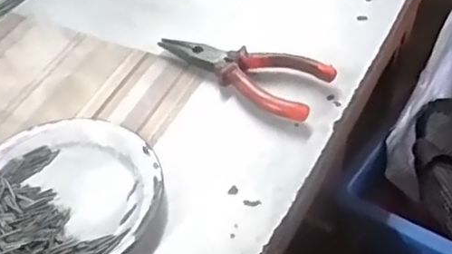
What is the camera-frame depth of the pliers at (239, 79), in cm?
46.2
